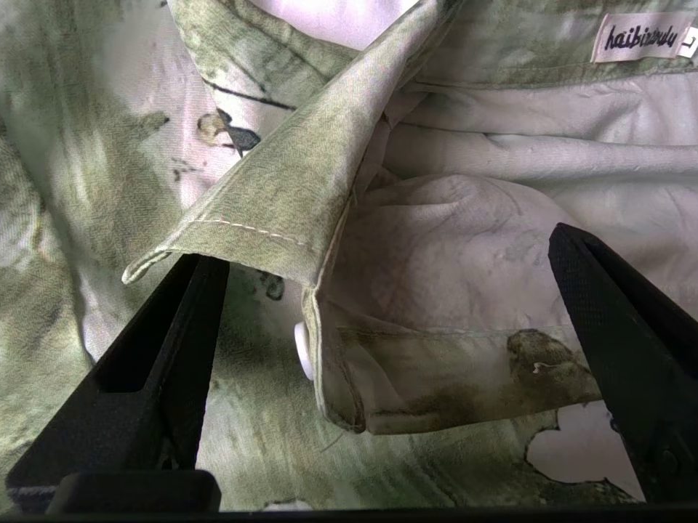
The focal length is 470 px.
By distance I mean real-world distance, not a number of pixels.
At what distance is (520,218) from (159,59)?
0.129 meters

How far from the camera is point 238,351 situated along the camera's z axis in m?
0.139

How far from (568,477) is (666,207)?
0.118m

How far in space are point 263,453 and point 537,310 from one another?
0.342 ft

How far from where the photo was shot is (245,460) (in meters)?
0.137

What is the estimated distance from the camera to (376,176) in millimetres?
162

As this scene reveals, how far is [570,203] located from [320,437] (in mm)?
132

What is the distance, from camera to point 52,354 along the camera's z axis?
12.3cm

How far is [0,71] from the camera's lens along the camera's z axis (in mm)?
122

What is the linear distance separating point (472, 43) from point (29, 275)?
151 millimetres

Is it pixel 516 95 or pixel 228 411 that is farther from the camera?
pixel 516 95

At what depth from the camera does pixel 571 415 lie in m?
0.163

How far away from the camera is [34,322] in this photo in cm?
12.0

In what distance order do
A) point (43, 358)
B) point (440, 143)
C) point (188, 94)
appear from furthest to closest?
point (440, 143), point (188, 94), point (43, 358)

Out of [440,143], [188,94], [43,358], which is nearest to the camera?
[43,358]

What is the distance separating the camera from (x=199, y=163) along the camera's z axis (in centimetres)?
14.2

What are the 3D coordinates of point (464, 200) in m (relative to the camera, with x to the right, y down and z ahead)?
(0.040, -0.021, 0.162)

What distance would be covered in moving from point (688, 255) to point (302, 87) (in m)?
0.168

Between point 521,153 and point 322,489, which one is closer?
point 322,489

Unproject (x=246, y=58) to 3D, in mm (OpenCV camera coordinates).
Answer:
(-32, -63, 146)

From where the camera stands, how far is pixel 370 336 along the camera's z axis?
15.4cm

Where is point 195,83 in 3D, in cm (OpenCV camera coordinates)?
(-4.7, -5.4, 14.3)

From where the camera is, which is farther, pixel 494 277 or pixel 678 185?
pixel 678 185
